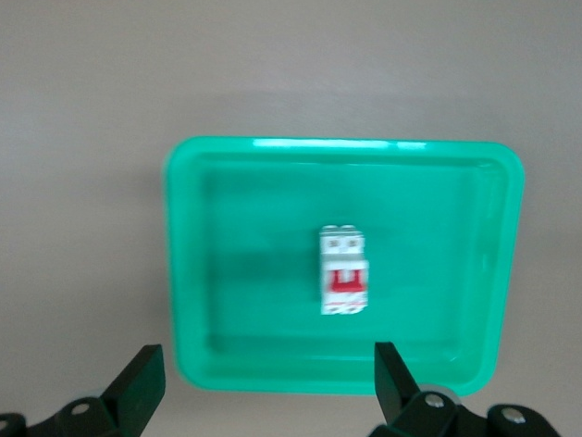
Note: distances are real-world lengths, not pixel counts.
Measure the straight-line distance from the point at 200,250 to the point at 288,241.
92 mm
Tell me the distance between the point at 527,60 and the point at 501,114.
52 mm
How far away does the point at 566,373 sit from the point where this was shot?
397 mm
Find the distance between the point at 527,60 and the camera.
331 mm
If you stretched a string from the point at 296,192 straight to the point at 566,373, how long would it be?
366 mm
